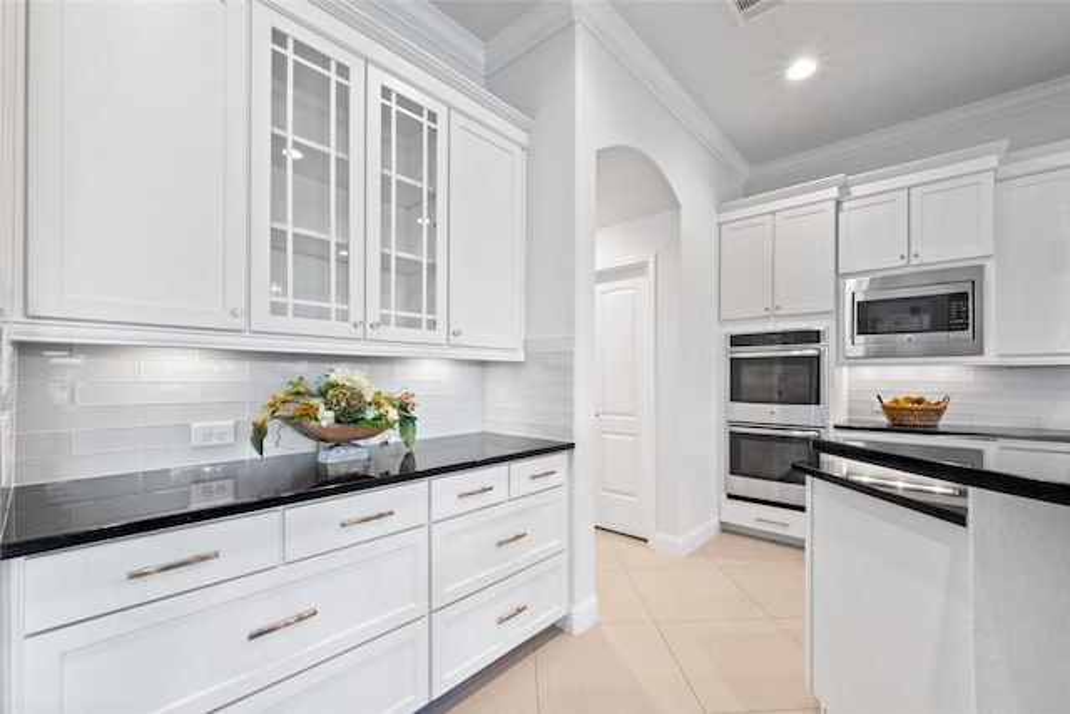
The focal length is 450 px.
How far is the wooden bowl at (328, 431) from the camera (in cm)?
156.2
